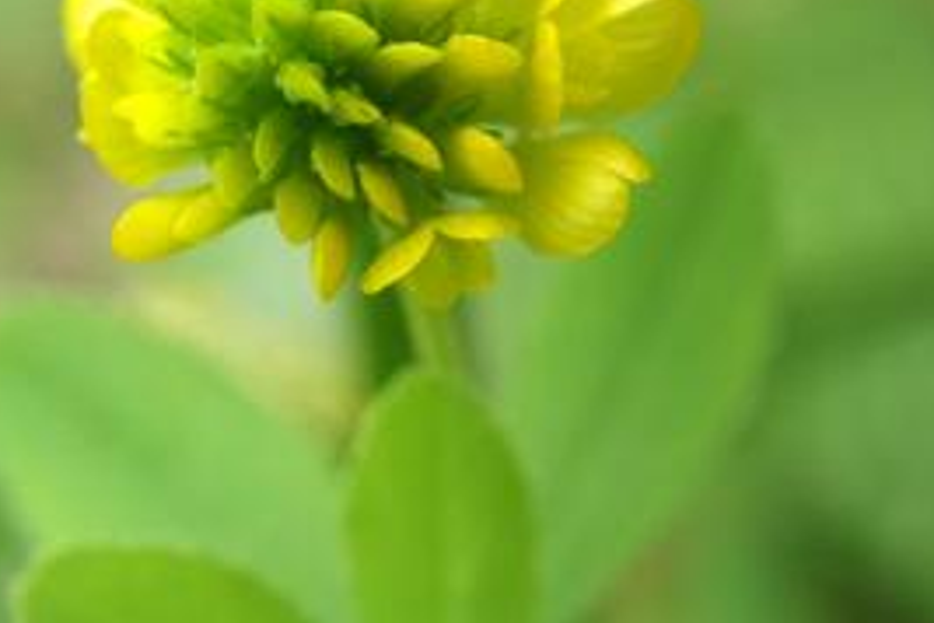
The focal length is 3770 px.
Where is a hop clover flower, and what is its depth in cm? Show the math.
Position in the image: (372, 40)
Edges: (64, 5), (673, 82)
Size in pixels = sqrt((673 - 64)^2 + (82 - 5)^2) = 614 px
Physical size ≈ 1.1 cm
Distance = focal length * physical size / size in pixels = 3770 * 1.1 / 614 = 6.8 cm
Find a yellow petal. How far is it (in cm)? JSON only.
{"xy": [624, 29], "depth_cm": 6.9}
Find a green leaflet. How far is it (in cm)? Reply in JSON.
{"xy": [641, 365], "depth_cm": 9.1}
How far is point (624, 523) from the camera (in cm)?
9.0
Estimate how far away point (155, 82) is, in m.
0.072
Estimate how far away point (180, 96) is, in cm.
7.1
